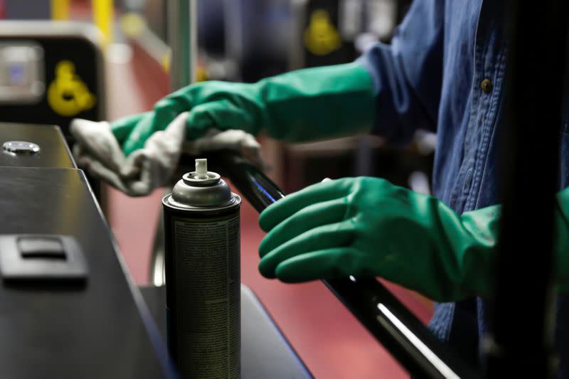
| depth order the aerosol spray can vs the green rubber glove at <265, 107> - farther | green rubber glove |
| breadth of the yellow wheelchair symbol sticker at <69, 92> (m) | 0.07 |
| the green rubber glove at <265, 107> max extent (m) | 0.32 |
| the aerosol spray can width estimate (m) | 0.06 |
